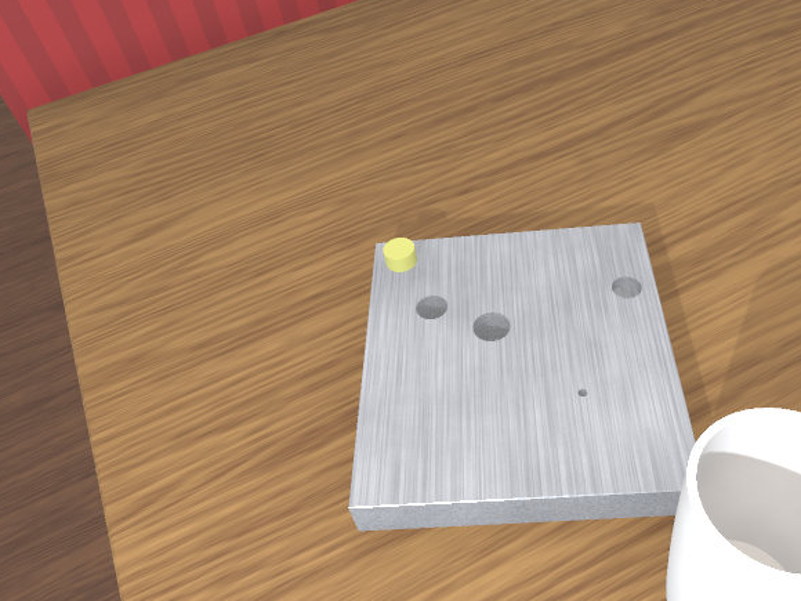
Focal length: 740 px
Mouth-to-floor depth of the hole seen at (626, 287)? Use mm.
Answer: 7
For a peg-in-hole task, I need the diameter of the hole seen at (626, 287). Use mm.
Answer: 16
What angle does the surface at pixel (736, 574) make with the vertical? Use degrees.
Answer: 0
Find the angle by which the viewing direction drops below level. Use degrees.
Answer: 46
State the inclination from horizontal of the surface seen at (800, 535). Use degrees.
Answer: 87
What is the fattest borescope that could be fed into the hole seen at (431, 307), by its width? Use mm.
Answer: 17
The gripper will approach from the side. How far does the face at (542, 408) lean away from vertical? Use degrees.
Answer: 90
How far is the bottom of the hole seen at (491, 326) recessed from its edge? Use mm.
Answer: 21
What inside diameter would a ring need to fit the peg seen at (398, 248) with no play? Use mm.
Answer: 18
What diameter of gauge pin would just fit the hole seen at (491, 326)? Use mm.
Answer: 19
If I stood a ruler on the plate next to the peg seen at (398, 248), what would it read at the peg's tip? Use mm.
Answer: 10
